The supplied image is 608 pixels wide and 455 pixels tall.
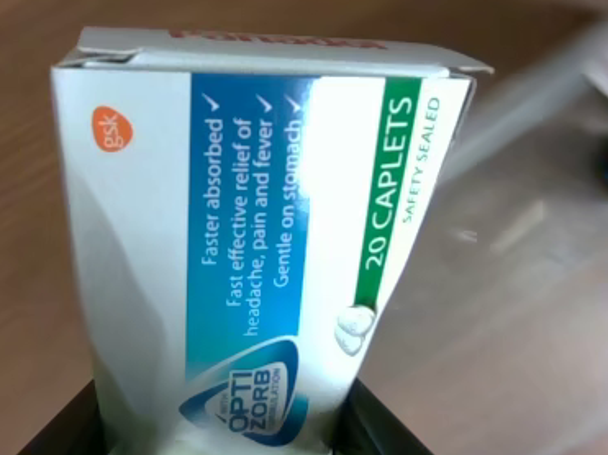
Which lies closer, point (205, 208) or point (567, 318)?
point (205, 208)

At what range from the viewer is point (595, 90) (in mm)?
329

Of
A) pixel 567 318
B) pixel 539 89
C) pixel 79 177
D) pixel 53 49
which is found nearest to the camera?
pixel 79 177

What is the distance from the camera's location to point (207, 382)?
0.228 ft

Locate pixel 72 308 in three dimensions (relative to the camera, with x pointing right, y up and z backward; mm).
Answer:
(-139, -49, -306)

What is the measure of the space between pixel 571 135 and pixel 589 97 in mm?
23

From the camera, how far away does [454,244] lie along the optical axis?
0.331 m

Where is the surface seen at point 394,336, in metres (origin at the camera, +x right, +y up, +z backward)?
(0.053, -0.066, -0.334)

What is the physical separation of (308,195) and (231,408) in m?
0.032

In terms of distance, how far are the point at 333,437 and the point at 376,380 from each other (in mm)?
267

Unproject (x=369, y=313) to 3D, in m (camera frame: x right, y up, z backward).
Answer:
(0.008, -0.011, -0.072)

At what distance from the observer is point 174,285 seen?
63 millimetres

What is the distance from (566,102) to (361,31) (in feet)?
0.414

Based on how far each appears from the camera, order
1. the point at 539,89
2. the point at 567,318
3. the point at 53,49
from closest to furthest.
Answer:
the point at 53,49, the point at 539,89, the point at 567,318

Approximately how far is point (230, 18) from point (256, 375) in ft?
0.873

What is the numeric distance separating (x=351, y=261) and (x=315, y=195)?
1.0 centimetres

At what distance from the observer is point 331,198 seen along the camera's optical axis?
0.063 meters

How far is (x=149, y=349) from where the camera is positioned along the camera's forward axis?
6.7 cm

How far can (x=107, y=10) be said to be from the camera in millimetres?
286

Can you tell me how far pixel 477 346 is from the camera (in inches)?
13.49

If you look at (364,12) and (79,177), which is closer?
(79,177)

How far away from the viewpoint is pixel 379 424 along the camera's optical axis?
0.247ft
